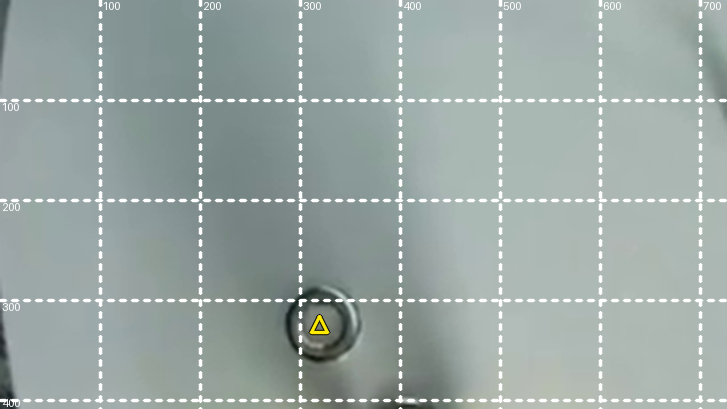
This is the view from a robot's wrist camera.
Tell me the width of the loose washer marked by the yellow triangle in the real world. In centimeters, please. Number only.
1.9
